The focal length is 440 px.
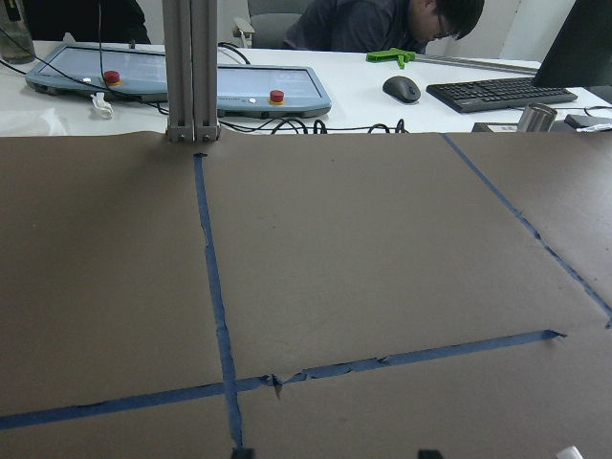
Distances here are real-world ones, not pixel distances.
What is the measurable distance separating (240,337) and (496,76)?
1.273 m

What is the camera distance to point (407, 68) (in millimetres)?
1291

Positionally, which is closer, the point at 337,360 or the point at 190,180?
the point at 337,360

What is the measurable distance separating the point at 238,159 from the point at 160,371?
0.328 metres

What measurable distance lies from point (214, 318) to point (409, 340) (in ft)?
0.576

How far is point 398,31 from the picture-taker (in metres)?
1.434

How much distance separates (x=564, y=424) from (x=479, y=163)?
0.421 m

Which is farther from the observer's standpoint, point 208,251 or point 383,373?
point 208,251

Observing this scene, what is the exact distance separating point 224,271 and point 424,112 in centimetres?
78.8

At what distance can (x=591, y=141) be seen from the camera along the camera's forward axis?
802 mm

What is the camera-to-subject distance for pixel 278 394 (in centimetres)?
34.5

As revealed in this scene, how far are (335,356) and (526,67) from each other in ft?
4.462

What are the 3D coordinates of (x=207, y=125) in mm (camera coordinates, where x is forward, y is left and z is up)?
(596, 133, 143)

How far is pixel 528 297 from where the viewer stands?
466 millimetres

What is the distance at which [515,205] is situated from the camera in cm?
60.2

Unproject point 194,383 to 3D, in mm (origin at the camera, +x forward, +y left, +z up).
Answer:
(343, 86, -117)

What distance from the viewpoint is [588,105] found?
1.218 m

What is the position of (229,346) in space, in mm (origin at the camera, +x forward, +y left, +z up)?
(372, 65, -96)

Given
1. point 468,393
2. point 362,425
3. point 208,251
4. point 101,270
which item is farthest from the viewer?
point 208,251

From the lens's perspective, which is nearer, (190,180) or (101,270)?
(101,270)

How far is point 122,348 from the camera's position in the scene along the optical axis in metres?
0.358

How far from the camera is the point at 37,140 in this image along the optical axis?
1.885 feet

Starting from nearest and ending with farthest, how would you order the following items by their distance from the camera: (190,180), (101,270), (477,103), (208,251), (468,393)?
(468,393) → (101,270) → (208,251) → (190,180) → (477,103)
